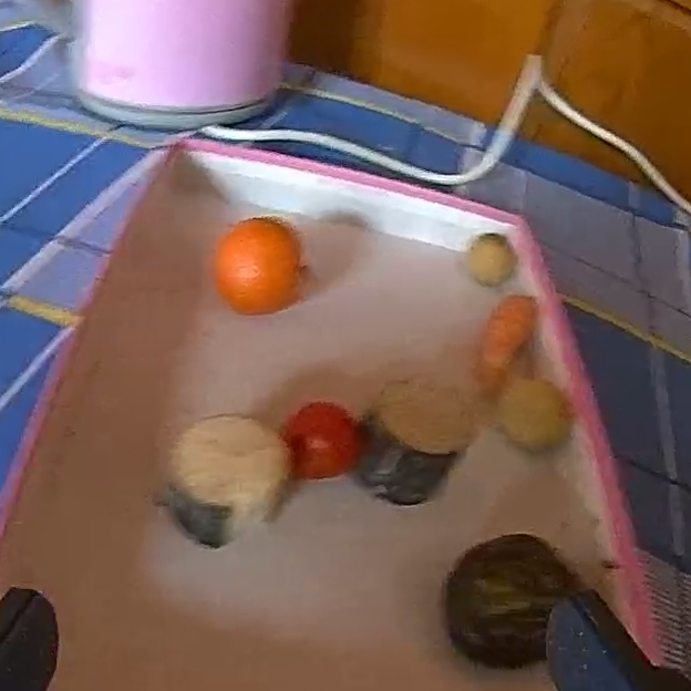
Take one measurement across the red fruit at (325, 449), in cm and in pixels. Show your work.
Physical size ≈ 2.5 cm
Edge pixels: (313, 402), (333, 476)
Apparent size = √((333 − 313)² + (476 − 402)²) = 77 px
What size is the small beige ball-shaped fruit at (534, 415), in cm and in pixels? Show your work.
Physical size ≈ 2.9 cm
Edge pixels: (534, 378), (534, 451)
Apparent size = 451 − 378 = 73 px
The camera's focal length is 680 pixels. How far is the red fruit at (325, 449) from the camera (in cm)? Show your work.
Distance = focal length × physical size / apparent size = 680 × 2.5 / 77 = 22.1 cm
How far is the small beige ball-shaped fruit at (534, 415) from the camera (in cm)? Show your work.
Distance = focal length × physical size / apparent size = 680 × 2.9 / 73 = 27.0 cm
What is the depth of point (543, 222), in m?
0.410
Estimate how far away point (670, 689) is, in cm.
7.8
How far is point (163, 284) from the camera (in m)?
0.280
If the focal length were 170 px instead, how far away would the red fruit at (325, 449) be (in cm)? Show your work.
Distance = focal length × physical size / apparent size = 170 × 2.5 / 77 = 5.5 cm
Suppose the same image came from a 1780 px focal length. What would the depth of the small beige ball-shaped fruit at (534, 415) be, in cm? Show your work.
Distance = focal length × physical size / apparent size = 1780 × 2.9 / 73 = 70.7 cm
